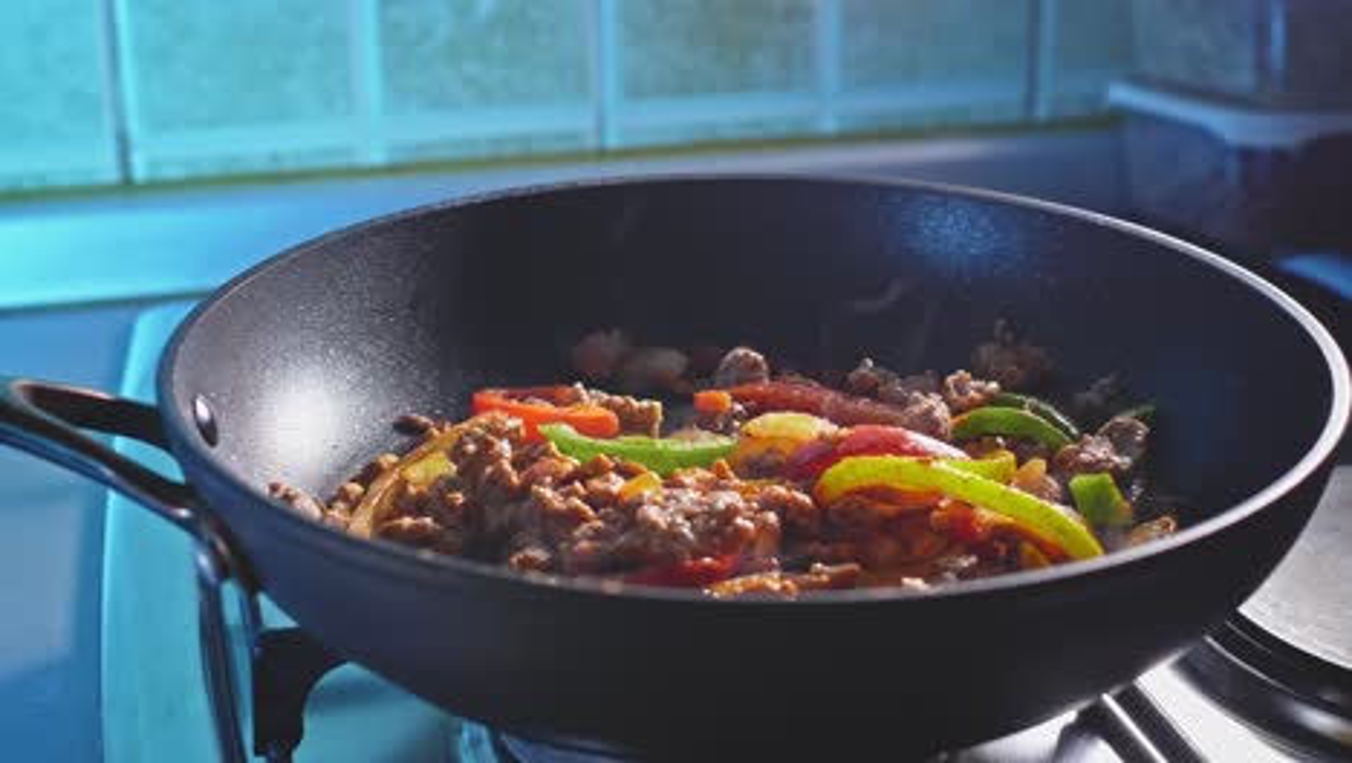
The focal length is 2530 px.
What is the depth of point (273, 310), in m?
0.739
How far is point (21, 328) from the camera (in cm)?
100.3
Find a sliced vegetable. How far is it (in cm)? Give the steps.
Location: (966, 492)
Endpoints: (827, 469), (1102, 547)
Span in the image = √((1102 − 827)² + (547 − 469)²) = 286 px
Actual span ≈ 7.6 cm
Distance = focal length × actual span ÷ span in the image = 2530 × 7.6 ÷ 286 = 67.2 cm
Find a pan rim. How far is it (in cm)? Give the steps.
Location: (842, 596)
Endpoints: (166, 423), (1344, 414)
Span in the image = √((1344 − 166)² + (423 − 414)²) = 1178 px
Actual span ≈ 25.9 cm
Distance = focal length × actual span ÷ span in the image = 2530 × 25.9 ÷ 1178 = 55.6 cm
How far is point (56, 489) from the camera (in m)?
0.873
